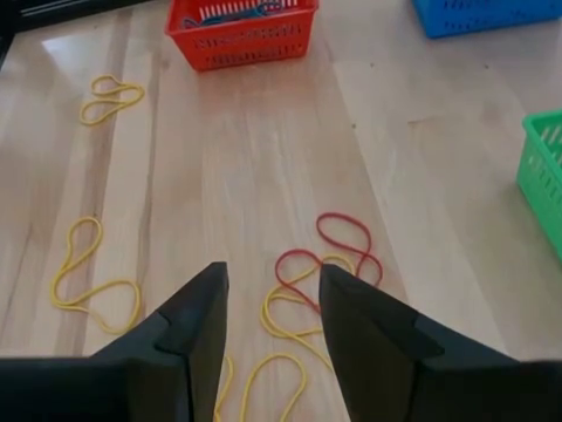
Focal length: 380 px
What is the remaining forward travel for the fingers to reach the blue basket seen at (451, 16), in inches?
11.9 inches
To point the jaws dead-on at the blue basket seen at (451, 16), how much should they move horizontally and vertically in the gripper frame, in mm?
189 millimeters right, 105 millimeters up
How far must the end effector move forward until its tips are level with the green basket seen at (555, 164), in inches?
5.0 inches
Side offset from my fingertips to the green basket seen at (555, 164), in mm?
179 millimeters right
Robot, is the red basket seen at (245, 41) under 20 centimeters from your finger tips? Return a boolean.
false
